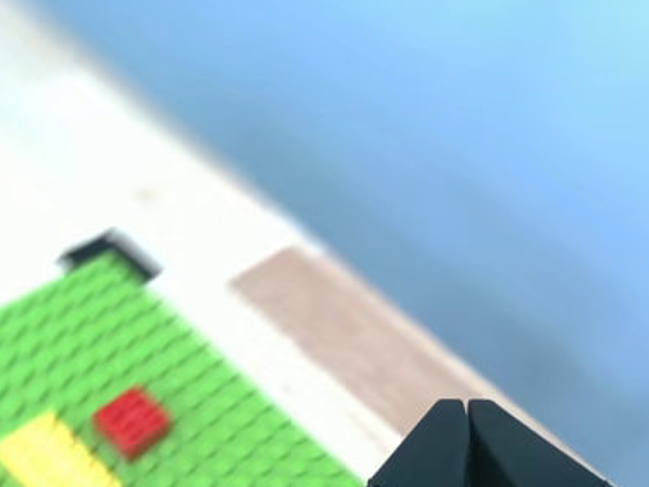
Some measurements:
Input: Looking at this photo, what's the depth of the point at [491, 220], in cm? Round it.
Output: The depth is 109 cm.
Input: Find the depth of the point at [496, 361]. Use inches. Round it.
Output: Depth: 48 in.
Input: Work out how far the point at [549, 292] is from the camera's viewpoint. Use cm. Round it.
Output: It's about 107 cm away.
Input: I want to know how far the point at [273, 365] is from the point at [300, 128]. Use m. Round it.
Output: 0.85 m
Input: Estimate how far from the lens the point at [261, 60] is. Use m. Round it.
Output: It's about 1.27 m away.
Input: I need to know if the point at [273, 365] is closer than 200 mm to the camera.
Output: no
